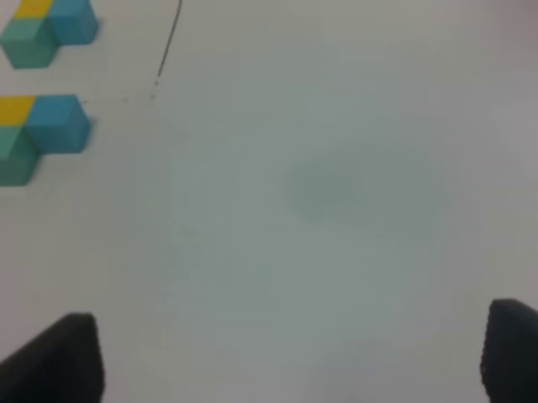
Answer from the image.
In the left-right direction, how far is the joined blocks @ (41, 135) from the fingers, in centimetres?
17.6 cm left.

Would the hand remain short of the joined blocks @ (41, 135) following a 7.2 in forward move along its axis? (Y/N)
Y.

